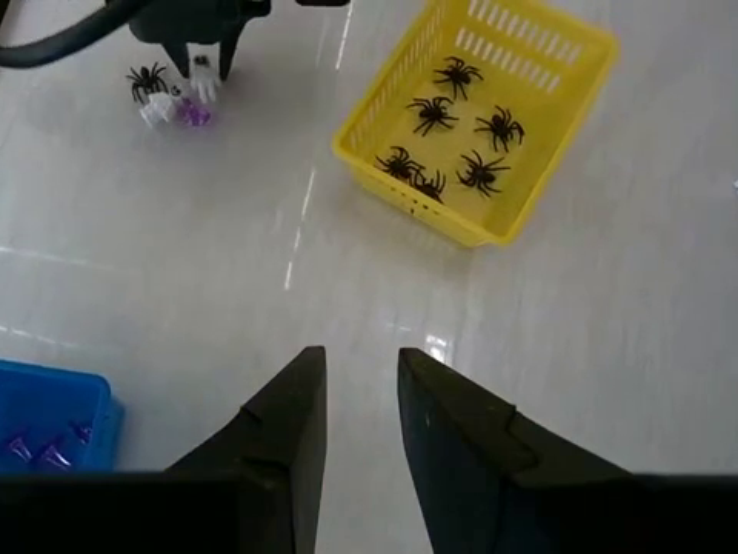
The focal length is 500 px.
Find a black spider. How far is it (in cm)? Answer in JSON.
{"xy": [503, 125], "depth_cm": 33.6}
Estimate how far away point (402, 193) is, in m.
0.284
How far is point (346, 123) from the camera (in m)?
0.277
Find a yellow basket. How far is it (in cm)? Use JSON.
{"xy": [540, 54], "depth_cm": 31.8}
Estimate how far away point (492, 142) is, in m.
0.333
